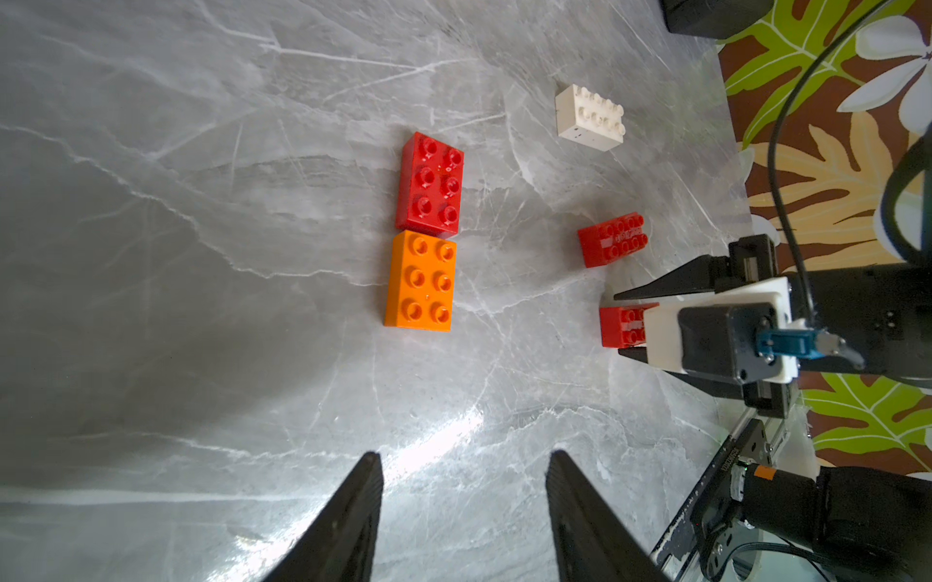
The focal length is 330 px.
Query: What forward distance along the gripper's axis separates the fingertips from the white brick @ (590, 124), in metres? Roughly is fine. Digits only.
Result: 0.23
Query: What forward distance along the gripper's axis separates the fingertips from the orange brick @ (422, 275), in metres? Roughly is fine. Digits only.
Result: 0.09
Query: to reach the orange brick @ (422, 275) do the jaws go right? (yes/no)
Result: No
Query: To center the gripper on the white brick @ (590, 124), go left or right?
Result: right
